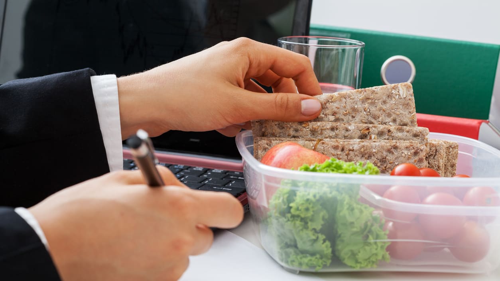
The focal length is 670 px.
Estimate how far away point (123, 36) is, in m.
0.64
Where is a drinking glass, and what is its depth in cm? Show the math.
Location: (330, 60)
Endpoints: (282, 37), (360, 76)
Apparent span = √((360 - 282)² + (76 - 37)²) = 87 px
Physical span ≈ 7.4 cm
Distance = focal length × physical span / apparent span = 670 × 7.4 / 87 = 57.0 cm
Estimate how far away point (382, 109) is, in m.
0.49
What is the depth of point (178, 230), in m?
0.36
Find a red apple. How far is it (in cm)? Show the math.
Location: (292, 156)
Endpoints: (263, 156), (329, 157)
Apparent span = √((329 - 263)² + (157 - 156)²) = 66 px
Physical span ≈ 4.4 cm
Distance = focal length × physical span / apparent span = 670 × 4.4 / 66 = 44.7 cm
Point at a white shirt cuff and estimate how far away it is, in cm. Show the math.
Location: (108, 117)
Endpoints: (102, 75), (116, 169)
Apparent span = √((116 - 102)² + (169 - 75)²) = 95 px
Physical span ≈ 7.1 cm
Distance = focal length × physical span / apparent span = 670 × 7.1 / 95 = 50.1 cm
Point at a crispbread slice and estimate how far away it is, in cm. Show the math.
Location: (336, 130)
Endpoints: (252, 127), (427, 133)
Apparent span = √((427 - 252)² + (133 - 127)²) = 175 px
Physical span ≈ 12.8 cm
Distance = focal length × physical span / apparent span = 670 × 12.8 / 175 = 49.0 cm
